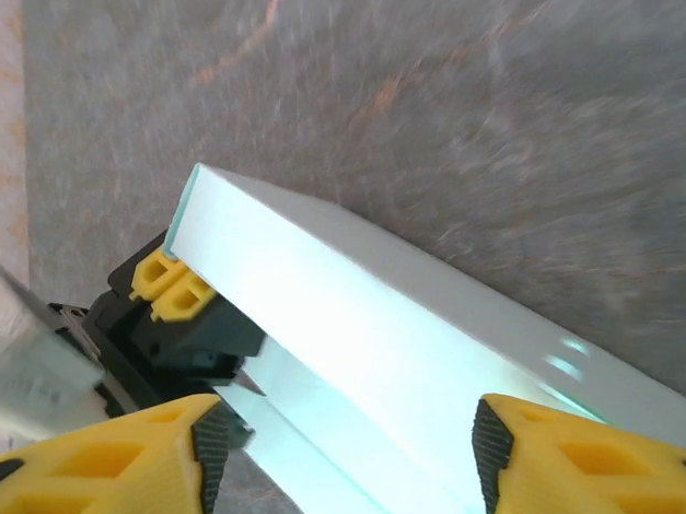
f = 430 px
Question: Need to know how much deeper the surface at column 435, row 145 is than the surface at column 162, row 397. Report lengths in m.
Answer: 0.053 meters

